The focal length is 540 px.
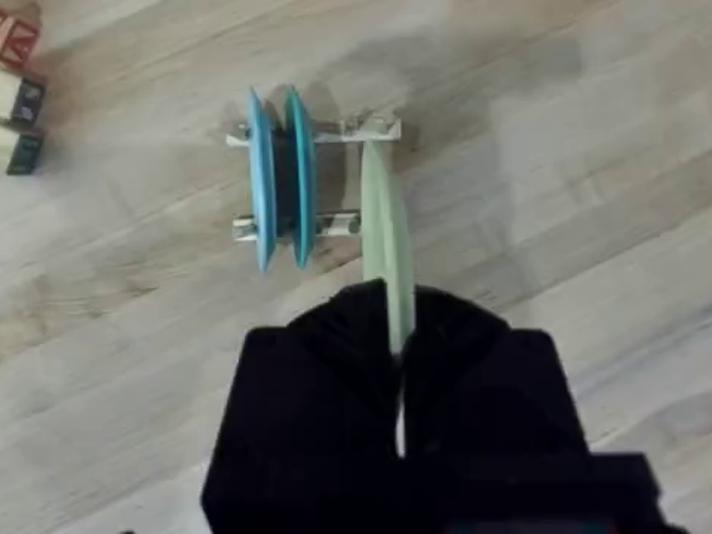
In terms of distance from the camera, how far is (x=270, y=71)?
0.40 m

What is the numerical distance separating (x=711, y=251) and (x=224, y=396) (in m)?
0.41

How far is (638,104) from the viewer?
41.2cm

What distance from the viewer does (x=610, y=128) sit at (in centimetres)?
41.4

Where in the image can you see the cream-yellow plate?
[386,236]

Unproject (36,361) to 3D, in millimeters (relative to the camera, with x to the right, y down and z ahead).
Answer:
(-239, 71, 425)

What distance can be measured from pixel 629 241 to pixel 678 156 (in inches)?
3.07

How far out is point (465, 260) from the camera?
16.73 inches

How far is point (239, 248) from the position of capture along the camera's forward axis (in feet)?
1.37

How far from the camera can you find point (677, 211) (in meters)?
0.42

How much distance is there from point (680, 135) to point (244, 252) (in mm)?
357

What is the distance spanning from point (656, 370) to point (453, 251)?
0.670ft

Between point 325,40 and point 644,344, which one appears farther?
point 644,344

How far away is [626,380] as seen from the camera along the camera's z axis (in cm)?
44.4

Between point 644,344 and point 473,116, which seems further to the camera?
point 644,344

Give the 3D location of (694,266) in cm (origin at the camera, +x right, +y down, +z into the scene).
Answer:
(28.1, -0.1, 43.2)

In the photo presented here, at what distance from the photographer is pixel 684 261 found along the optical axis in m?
0.43
